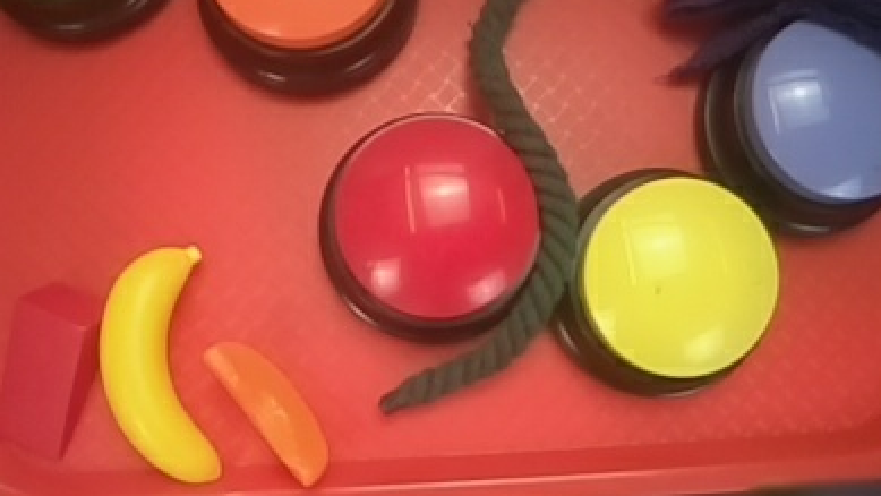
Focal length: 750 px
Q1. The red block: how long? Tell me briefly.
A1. End to end, the red block spans about 6.5 centimeters.

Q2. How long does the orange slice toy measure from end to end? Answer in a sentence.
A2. In real life, the orange slice toy is about 6.0 centimeters long.

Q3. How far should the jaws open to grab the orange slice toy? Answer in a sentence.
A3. A grasp on the orange slice toy requires a jaw opening of about 2.0 centimeters.

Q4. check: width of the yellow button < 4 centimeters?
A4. no

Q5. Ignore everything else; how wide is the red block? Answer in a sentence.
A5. A gripper closing on the red block needs an opening of about 3.4 centimeters.

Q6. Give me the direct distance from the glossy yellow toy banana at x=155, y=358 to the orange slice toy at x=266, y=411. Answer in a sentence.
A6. Between the glossy yellow toy banana and the orange slice toy, the distance is 4.5 centimeters.

